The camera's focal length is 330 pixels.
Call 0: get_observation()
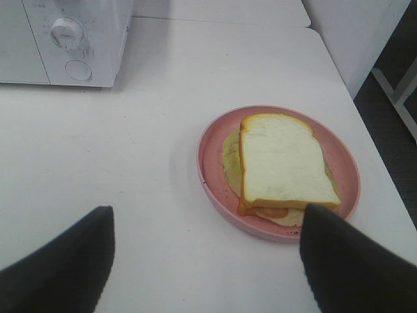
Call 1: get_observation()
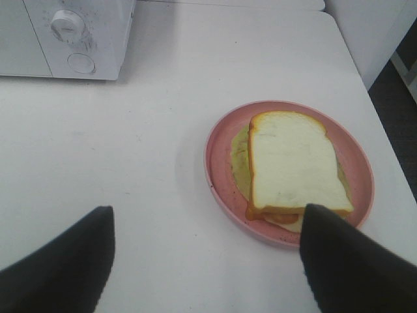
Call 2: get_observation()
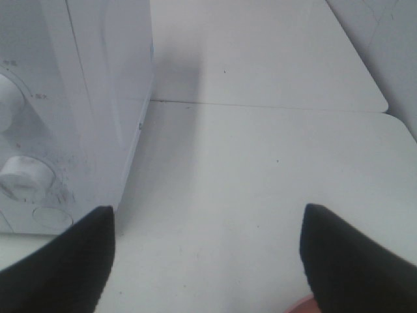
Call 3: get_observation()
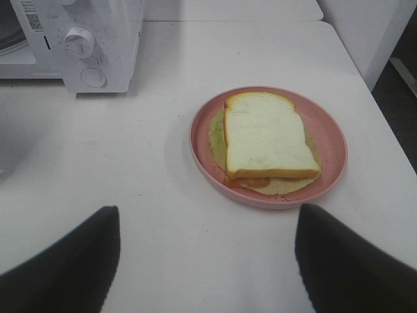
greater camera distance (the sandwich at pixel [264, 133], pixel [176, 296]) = The sandwich at pixel [264, 133].
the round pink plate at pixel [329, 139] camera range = 45.5 cm.
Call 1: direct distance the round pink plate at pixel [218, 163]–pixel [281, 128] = 9.1 cm.
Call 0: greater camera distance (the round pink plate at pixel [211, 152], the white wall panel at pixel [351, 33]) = The white wall panel.
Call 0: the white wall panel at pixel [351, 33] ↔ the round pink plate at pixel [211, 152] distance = 35.0 cm.
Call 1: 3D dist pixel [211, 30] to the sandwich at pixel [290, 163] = 33.7 cm.
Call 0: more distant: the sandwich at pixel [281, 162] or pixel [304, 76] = Pixel [304, 76].
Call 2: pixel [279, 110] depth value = 51.8 cm.
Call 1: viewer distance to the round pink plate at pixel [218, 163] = 41.7 cm.
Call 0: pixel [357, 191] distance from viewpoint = 40.0 cm.
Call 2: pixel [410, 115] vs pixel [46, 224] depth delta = 18.1 cm.
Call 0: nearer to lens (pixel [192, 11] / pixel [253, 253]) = Pixel [253, 253].
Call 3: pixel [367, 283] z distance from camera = 7.4 cm.
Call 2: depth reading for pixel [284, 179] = 41.3 cm.
